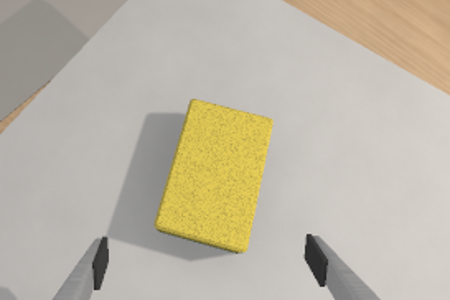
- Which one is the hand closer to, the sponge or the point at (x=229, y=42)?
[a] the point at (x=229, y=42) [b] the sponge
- b
